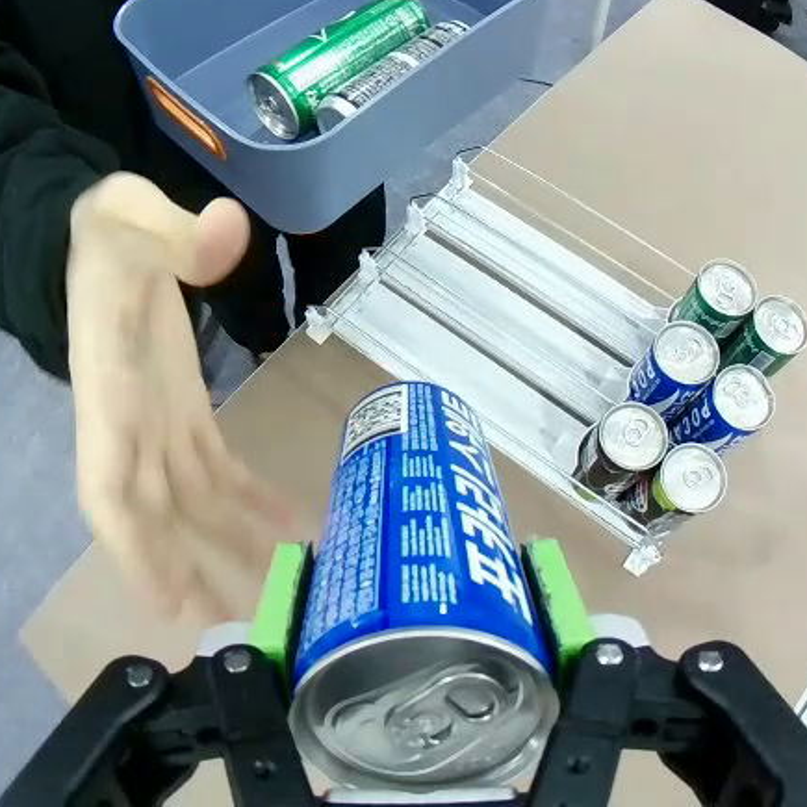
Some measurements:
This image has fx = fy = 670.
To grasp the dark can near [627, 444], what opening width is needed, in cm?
I'd say 4.9 cm.
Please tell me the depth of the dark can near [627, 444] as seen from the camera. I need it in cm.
Around 46.2 cm.
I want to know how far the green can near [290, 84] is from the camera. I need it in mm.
About 389 mm.
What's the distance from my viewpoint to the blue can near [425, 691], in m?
Roughly 0.102 m from the viewpoint.
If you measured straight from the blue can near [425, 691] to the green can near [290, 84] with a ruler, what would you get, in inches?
I'd say 14.9 in.
